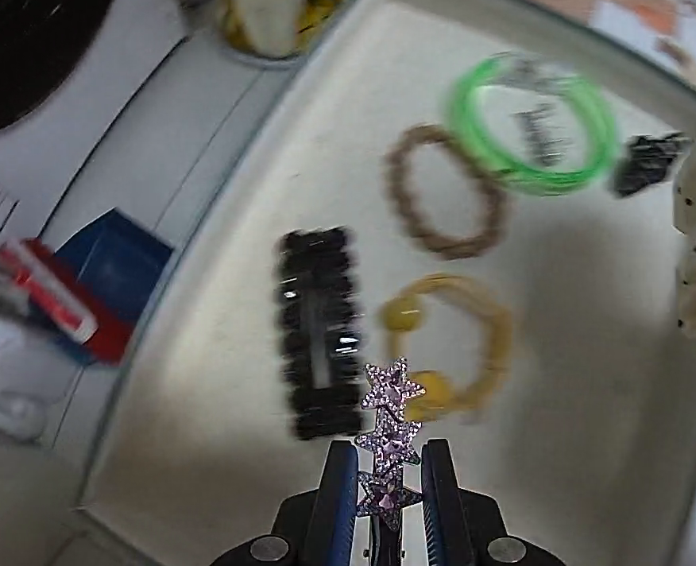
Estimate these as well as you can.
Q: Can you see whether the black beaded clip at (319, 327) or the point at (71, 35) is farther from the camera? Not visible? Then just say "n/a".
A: The point at (71, 35)
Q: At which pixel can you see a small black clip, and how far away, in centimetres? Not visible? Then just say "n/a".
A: (647, 160), 19.7 cm
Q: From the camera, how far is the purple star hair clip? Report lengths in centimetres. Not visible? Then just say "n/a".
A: 12.0 cm
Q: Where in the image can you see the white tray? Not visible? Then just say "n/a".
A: (195, 423)
